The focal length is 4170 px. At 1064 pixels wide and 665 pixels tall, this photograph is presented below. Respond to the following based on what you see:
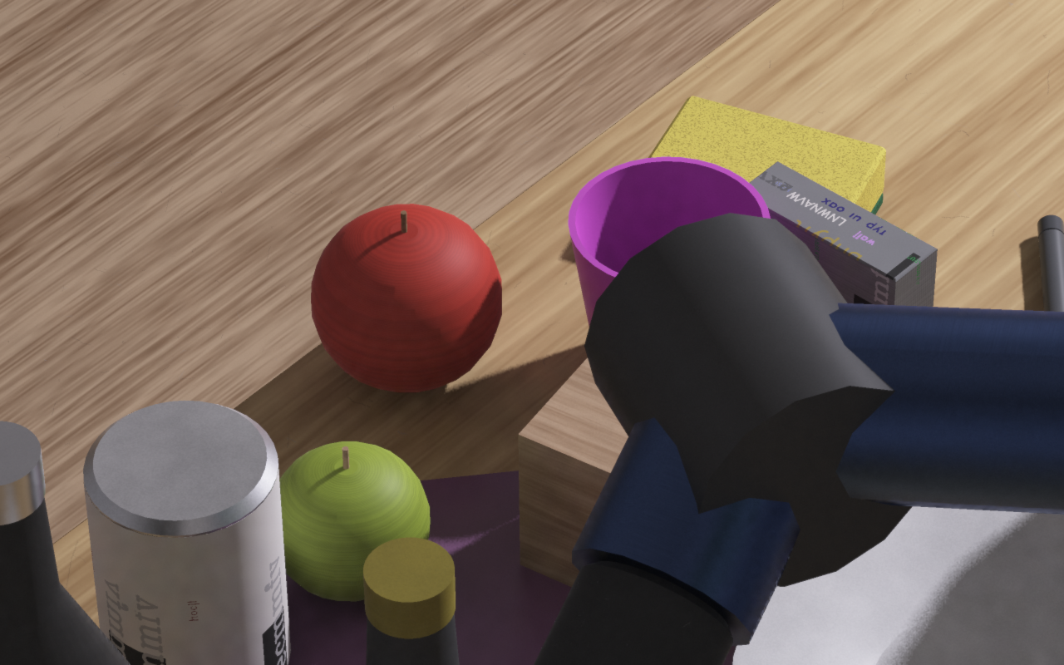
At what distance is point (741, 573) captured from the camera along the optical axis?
124.3 cm

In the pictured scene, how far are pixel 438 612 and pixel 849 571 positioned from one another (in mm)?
345

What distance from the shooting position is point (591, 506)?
164.6 cm

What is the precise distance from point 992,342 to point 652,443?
0.106 metres

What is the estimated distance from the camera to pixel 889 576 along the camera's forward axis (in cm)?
167.2

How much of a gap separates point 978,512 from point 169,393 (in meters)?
1.244

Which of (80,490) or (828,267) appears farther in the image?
(80,490)

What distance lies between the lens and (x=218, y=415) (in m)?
1.599

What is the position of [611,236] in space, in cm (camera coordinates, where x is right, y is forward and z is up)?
(3.4, 176.8, 4.1)

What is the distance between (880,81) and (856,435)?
2.306ft

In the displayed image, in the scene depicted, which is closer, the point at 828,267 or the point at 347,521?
the point at 347,521

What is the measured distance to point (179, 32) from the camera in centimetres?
315.9

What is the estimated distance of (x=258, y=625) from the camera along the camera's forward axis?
1.606m

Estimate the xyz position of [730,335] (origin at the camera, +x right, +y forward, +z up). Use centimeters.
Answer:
(5.9, 125.1, -0.1)

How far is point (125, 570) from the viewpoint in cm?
157.7

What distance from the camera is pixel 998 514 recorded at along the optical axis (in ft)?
5.553

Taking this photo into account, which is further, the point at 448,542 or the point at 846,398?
the point at 448,542
